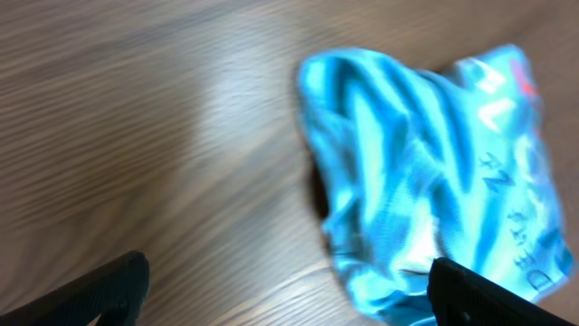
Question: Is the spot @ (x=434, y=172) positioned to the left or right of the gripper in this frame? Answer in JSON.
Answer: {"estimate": "right"}

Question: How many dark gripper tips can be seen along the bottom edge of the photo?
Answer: There are two dark gripper tips, one on the left and one on the right.

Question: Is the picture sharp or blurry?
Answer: Somewhat blurry

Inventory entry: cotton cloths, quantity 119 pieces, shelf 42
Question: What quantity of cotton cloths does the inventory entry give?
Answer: The entry gives a quantity of 119 pieces.

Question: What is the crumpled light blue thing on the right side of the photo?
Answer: It is a crumpled piece of light blue fabric with dark printed marks on it.

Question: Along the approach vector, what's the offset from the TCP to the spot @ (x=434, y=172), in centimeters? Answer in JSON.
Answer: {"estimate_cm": 10}

